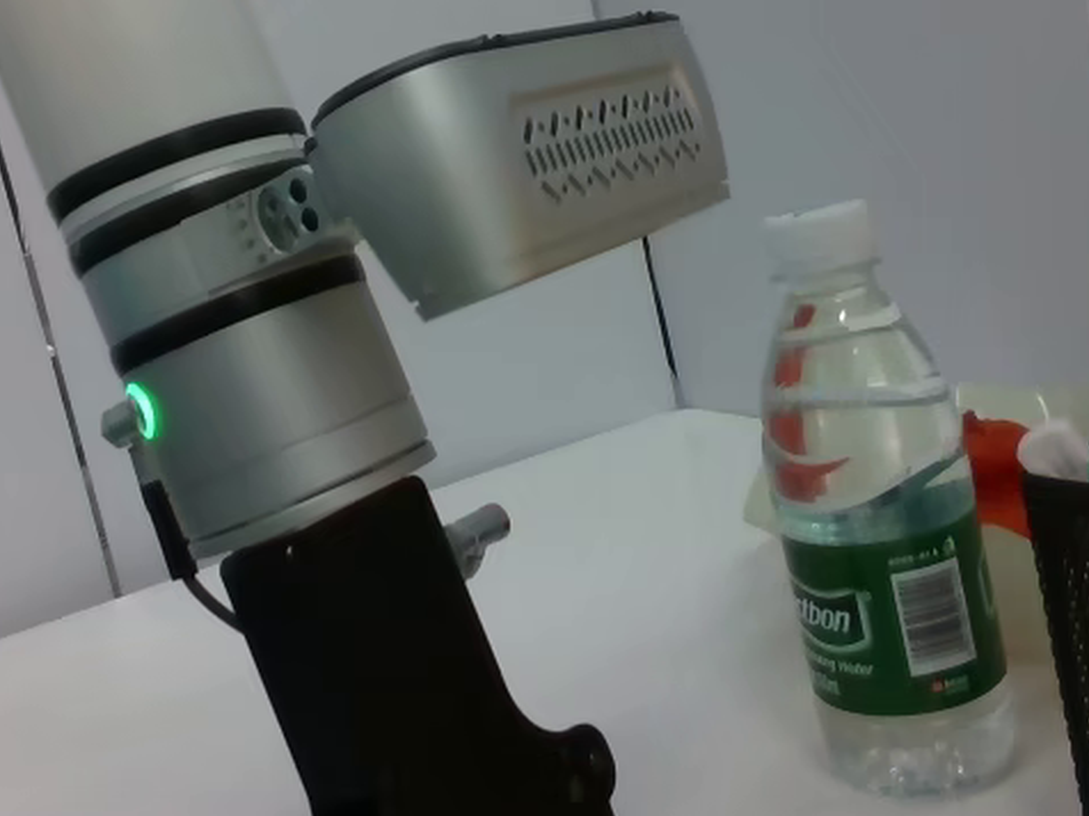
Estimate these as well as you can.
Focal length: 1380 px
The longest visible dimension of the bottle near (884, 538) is 178 millimeters.
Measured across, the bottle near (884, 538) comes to 60 millimeters.
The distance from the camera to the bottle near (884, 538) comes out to 406 millimeters.
